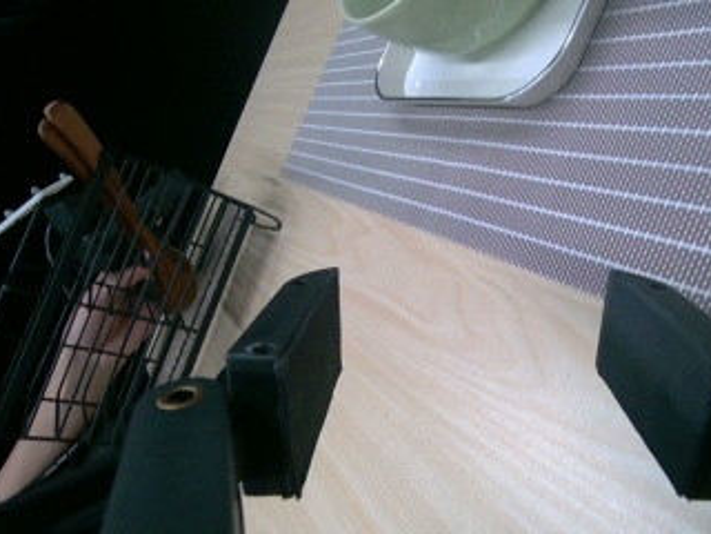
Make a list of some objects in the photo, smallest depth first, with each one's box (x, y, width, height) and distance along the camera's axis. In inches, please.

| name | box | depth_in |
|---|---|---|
| white tray | [375, 0, 229, 107] | 8.9 |
| brown wooden utensil | [38, 100, 160, 214] | 11.5 |

